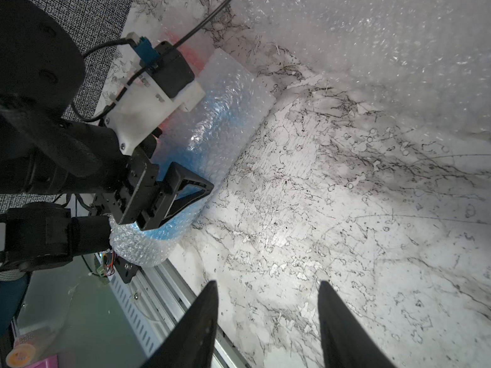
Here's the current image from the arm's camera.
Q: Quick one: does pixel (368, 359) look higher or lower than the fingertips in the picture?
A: lower
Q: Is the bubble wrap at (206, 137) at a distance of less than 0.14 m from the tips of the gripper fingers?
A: no
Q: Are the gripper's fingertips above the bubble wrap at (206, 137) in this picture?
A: no
